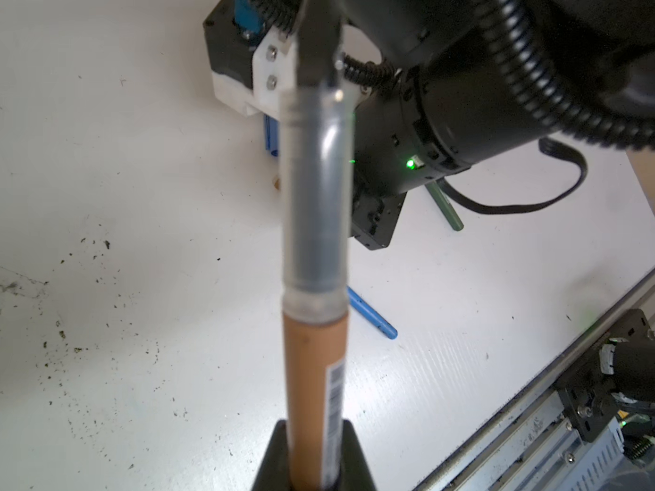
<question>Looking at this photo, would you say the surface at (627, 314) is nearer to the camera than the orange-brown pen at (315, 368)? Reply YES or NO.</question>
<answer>NO</answer>
